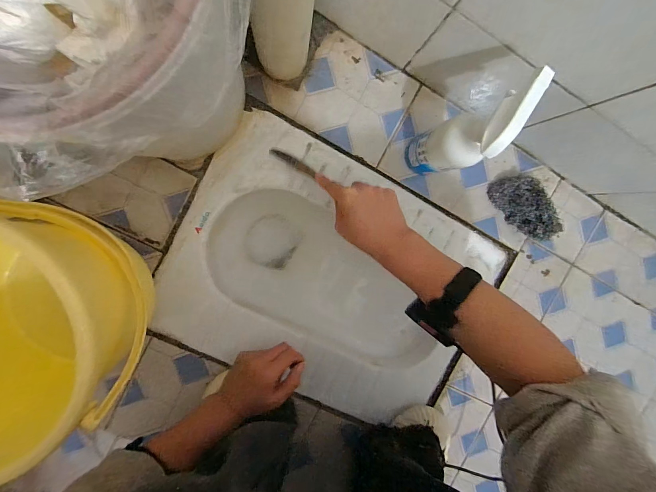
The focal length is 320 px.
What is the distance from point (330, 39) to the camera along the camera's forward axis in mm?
487

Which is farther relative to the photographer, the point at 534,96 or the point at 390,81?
the point at 390,81

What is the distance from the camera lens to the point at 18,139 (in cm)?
18.5

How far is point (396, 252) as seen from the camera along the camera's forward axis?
38.4 cm

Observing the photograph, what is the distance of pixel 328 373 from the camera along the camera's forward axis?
55.7 cm

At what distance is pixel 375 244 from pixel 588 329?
0.497 metres

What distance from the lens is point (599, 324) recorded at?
1.957 ft

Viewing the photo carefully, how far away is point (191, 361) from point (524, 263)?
1.932 feet

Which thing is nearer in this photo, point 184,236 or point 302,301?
point 184,236

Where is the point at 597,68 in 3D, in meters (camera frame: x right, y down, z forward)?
(0.279, -0.183, 0.331)

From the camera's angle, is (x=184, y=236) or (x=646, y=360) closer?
(x=184, y=236)

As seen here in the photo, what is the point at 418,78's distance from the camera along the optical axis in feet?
1.645

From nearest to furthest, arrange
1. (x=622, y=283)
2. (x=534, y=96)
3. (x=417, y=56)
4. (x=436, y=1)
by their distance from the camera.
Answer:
(x=534, y=96) → (x=436, y=1) → (x=417, y=56) → (x=622, y=283)

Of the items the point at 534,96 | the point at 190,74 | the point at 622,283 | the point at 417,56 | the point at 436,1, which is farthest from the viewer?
the point at 622,283

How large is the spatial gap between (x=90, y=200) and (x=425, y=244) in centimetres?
50.4

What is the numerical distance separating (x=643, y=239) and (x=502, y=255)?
25.8cm

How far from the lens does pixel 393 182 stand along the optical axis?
52.6 cm

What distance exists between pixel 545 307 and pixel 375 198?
416 mm

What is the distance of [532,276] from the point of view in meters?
0.568

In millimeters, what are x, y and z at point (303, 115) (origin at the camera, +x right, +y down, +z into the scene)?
(-37, -203, 497)

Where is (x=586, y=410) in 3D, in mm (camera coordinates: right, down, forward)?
(207, 132, 256)

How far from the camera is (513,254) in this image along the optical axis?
0.564 meters

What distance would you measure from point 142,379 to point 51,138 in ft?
1.444
